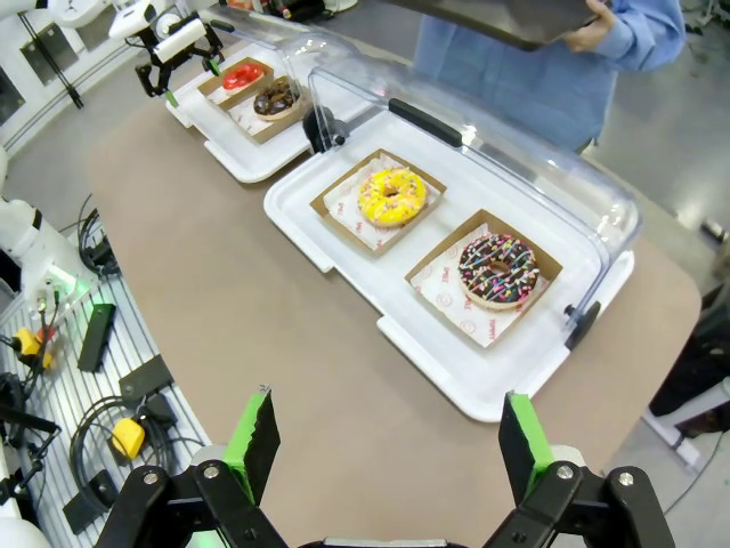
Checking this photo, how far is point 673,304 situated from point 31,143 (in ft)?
15.14

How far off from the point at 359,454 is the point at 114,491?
0.49 meters

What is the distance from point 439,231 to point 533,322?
17.2 centimetres

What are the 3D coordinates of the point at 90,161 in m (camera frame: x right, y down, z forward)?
(-0.670, -0.298, 0.817)

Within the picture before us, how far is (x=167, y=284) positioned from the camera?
582 millimetres

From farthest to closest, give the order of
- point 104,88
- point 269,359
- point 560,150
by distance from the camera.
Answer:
point 104,88 → point 269,359 → point 560,150

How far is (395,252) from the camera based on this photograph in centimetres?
53.0

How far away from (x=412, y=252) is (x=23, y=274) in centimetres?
86.9

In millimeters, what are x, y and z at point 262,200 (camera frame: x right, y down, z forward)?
(-162, -132, 629)

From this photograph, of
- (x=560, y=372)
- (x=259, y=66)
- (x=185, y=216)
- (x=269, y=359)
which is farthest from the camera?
(x=259, y=66)

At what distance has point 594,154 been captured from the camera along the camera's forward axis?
1.71 metres

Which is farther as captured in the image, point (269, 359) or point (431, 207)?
point (431, 207)

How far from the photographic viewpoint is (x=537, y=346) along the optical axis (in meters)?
0.44

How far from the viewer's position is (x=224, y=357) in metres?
0.51

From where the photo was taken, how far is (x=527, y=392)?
397 millimetres

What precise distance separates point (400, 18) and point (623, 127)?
5.729ft

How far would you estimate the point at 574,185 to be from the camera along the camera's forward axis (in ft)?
1.05

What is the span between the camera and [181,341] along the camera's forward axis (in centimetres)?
52.9

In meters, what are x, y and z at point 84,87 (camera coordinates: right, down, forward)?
(-2.787, -1.953, 3.080)

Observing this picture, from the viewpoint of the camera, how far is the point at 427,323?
0.47m

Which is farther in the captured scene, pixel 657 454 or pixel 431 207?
pixel 657 454

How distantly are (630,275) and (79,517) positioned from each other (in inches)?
38.70

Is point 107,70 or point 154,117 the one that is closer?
point 154,117
